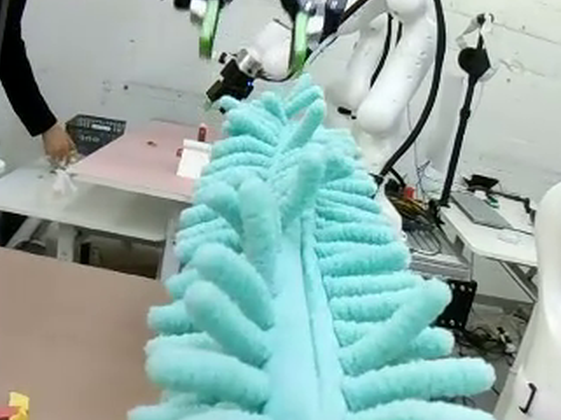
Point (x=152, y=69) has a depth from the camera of 3.02 m.
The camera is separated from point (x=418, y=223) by 1.90 m.
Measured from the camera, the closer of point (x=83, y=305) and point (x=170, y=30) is point (x=83, y=305).
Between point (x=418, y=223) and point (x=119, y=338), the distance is 1.42 m.
